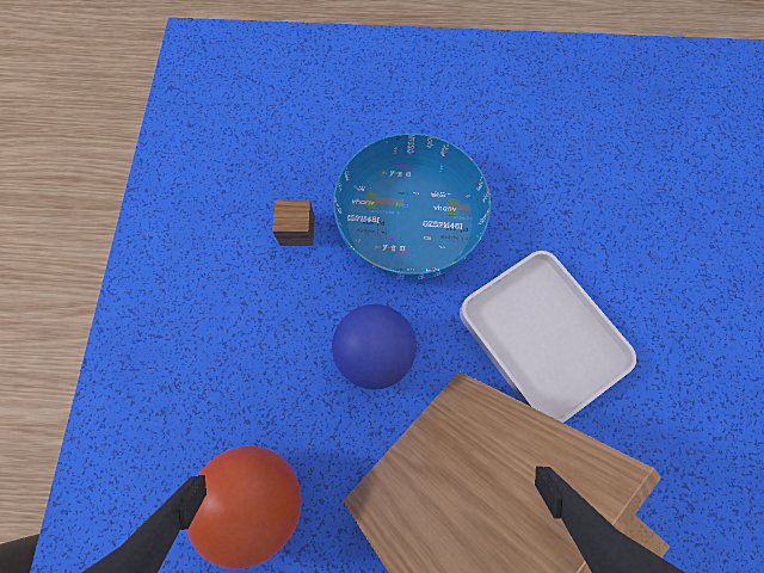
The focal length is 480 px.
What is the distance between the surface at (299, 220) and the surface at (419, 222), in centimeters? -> 9.4
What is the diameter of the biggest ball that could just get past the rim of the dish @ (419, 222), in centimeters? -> 11.3
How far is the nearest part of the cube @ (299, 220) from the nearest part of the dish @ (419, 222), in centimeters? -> 1.8
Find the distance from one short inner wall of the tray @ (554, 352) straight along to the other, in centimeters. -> 10.1
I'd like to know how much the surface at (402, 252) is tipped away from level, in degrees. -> 0
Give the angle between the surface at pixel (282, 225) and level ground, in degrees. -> 2
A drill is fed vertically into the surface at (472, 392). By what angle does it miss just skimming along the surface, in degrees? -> 35
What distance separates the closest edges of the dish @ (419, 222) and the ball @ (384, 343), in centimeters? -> 2.5
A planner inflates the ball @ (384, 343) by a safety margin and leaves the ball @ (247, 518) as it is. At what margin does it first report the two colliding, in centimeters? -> 6.2
